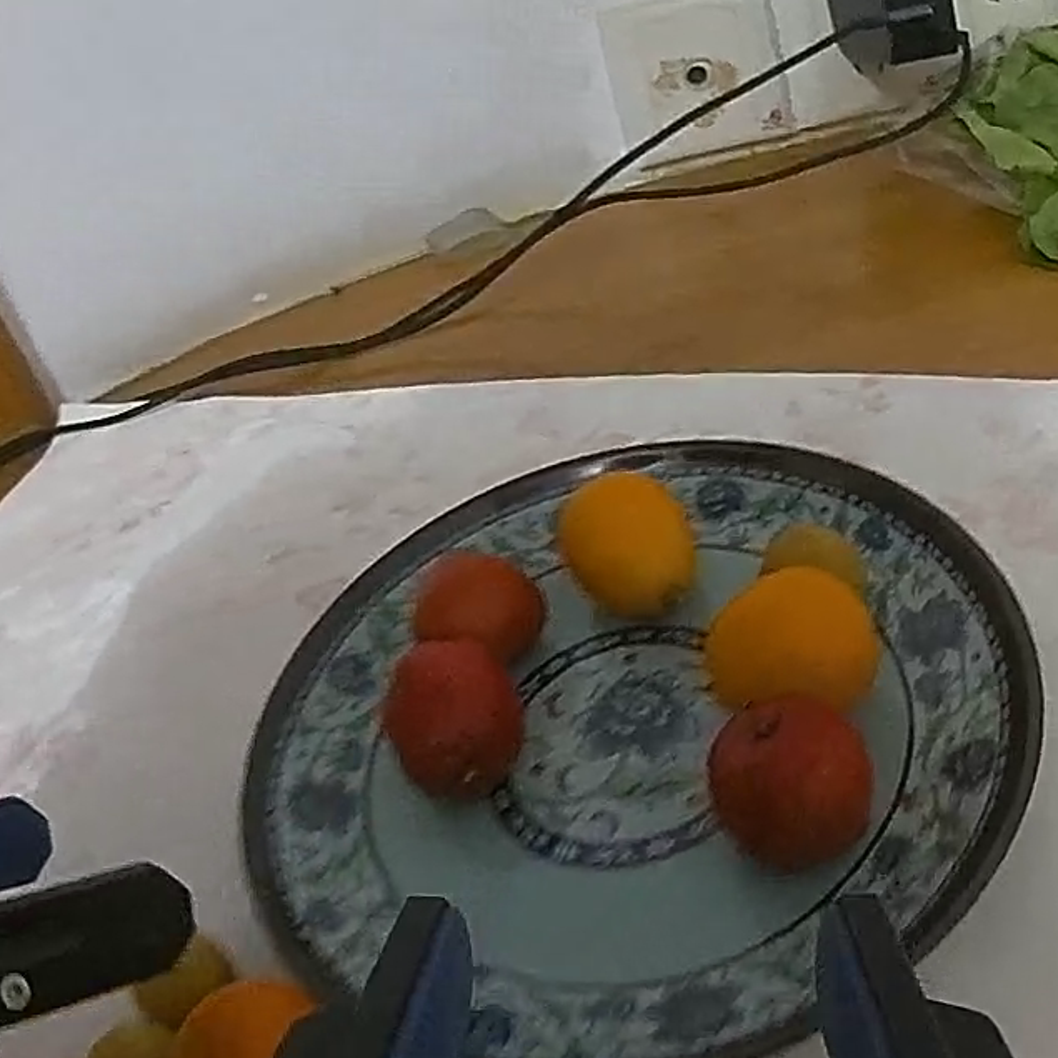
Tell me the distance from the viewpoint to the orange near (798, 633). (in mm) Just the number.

201

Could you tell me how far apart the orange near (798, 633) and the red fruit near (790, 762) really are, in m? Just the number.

0.031

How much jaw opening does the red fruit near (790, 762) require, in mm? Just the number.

29

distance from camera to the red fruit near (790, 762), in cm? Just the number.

18.1

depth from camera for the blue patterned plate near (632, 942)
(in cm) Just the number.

19.2

